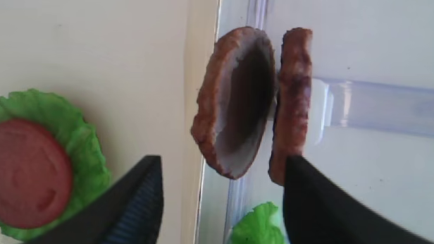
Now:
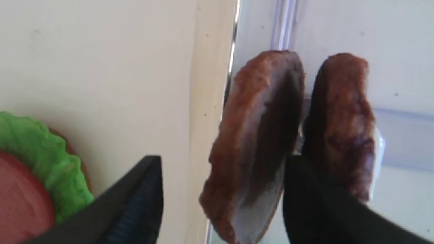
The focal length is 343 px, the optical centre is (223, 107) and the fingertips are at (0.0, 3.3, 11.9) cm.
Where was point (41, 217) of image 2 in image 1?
[62, 176]
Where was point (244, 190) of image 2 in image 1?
[223, 122]
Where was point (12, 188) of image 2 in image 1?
[38, 152]
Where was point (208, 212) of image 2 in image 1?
[196, 138]
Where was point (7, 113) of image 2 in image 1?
[35, 90]
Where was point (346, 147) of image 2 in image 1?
[291, 82]
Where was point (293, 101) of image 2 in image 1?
[263, 70]
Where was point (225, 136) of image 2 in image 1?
[208, 81]
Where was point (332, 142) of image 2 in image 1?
[282, 80]
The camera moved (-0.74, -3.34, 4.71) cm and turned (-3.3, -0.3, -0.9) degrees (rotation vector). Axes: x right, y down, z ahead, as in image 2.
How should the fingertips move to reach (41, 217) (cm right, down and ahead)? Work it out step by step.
In image 1: (62, 176)
Lens distortion: small
Corrected for the turn = (62, 176) rotated by (3.3, 0.3, 0.9) degrees = (65, 153)
Parallax in y = 153 - 217 = -64 px
Pixels from centre = 153 - 107 = 46 px
Depth = (focal length * move down - pixels from centre * move ahead) / parallax = (343 * (-3.34) - 46 * 4.71) / (-64) = (-1145.62 - 216.66) / (-64) = -1362.28 / (-64) = 21.3 cm
Right of the camera = (x - centre x) * depth / focal length = (41 - 223) * 21.3 / 343 = -11.3 cm
Down from the camera = (y - centre y) * depth / focal length = (217 - 107) * 21.3 / 343 = 6.8 cm
Offset = (right, down, depth) - fingertips = (-11.3, 6.8, 21.3) - (0.0, 3.3, 11.9) = (-11.3, 3.5, 9.4) cm
Between the fingers? no
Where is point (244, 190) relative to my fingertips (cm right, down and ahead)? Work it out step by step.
In image 1: (223, 122)
Lens distortion: small
Corrected for the turn = (223, 122) rotated by (3.3, 0.3, 0.9) degrees = (225, 102)
Parallax in y = 102 - 190 = -88 px
Pixels from centre = 102 - 107 = -5 px
Depth = (focal length * move down - pixels from centre * move ahead) / parallax = (343 * (-3.34) - (-5) * 4.71) / (-88) = (-1145.62 - (-23.55)) / (-88) = -1122.07 / (-88) = 12.8 cm
Right of the camera = (x - centre x) * depth / focal length = (244 - 223) * 12.8 / 343 = 0.8 cm
Down from the camera = (y - centre y) * depth / focal length = (190 - 107) * 12.8 / 343 = 3.1 cm
Offset = (right, down, depth) - fingertips = (0.8, 3.1, 12.8) - (0.0, 3.3, 11.9) = (0.8, -0.2, 0.9) cm
Between the fingers? maybe
